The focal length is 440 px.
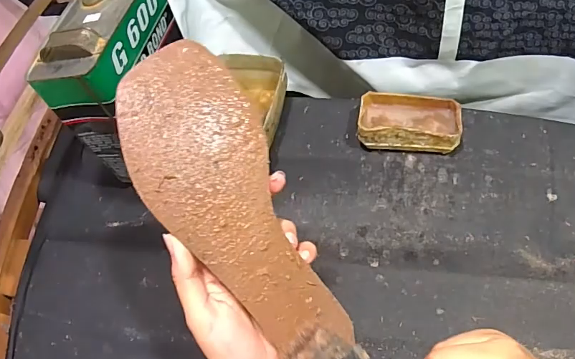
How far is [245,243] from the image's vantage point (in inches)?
10.61

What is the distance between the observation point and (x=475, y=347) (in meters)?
0.196

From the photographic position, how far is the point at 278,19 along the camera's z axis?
2.544ft

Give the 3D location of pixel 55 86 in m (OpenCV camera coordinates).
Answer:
(-0.247, -0.106, 0.416)

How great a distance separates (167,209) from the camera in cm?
26.0

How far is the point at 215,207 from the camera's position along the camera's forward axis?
267 millimetres

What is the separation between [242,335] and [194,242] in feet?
0.209

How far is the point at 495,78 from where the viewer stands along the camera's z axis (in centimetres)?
70.6

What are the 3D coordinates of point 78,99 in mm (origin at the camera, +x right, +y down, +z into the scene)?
(-216, -88, 415)

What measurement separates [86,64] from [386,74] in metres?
0.499

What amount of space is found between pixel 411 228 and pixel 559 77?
1.502 ft

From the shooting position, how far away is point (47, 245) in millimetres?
592

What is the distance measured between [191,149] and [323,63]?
652mm

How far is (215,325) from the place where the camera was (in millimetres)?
253

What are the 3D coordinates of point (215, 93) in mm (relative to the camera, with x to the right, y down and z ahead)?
(-47, -56, 279)

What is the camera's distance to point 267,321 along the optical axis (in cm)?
27.1
